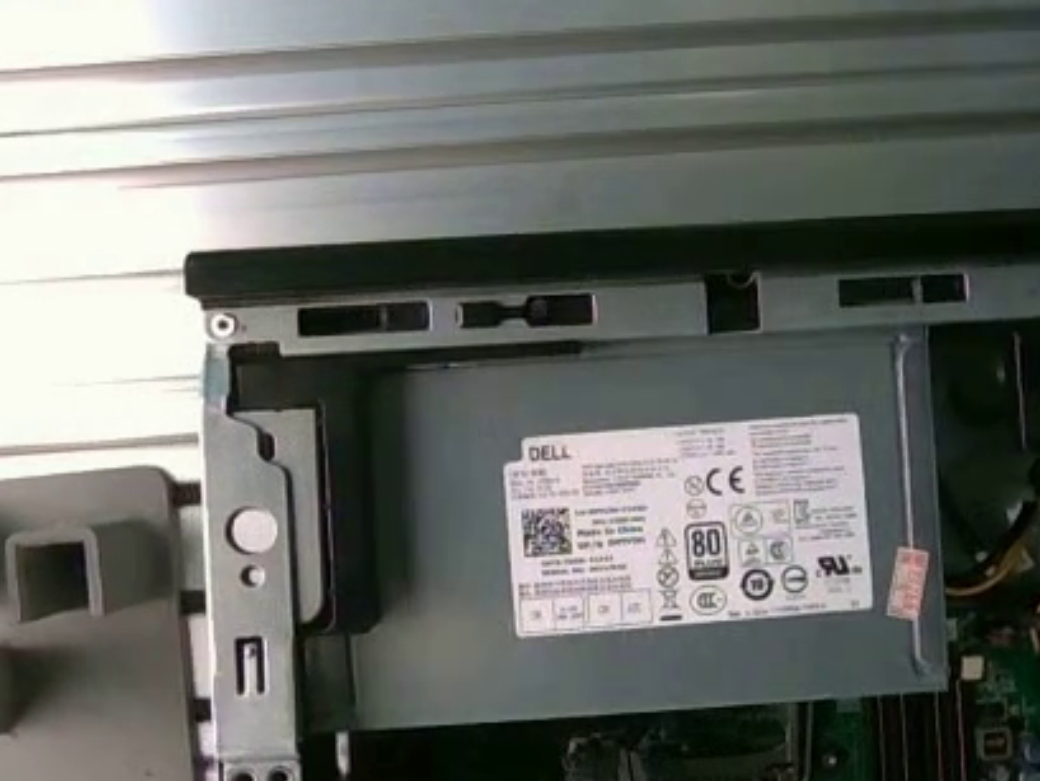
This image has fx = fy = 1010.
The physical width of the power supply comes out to 7.8 cm.
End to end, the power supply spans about 12.0 cm.
